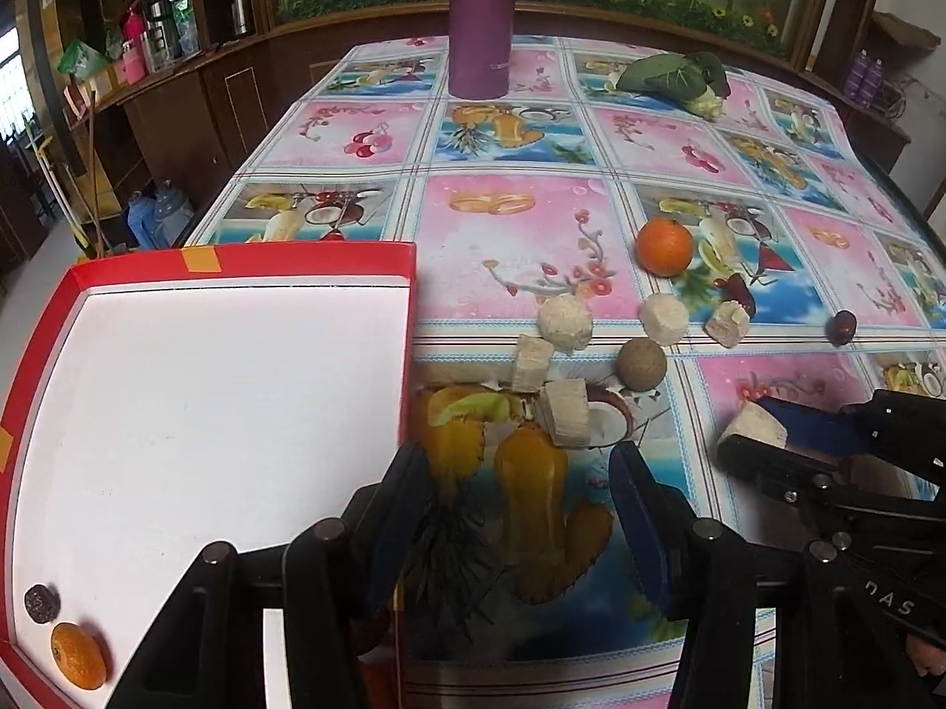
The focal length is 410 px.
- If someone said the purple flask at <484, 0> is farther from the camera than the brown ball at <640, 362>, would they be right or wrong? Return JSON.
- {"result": "right"}
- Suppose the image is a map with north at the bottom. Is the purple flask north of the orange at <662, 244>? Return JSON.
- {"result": "no"}
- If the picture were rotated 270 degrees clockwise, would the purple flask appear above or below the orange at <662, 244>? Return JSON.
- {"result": "below"}
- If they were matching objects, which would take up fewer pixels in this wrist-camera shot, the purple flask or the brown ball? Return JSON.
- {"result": "the purple flask"}
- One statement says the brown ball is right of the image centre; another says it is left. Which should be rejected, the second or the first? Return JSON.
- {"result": "the second"}
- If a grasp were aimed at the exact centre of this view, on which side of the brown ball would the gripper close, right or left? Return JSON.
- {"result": "left"}
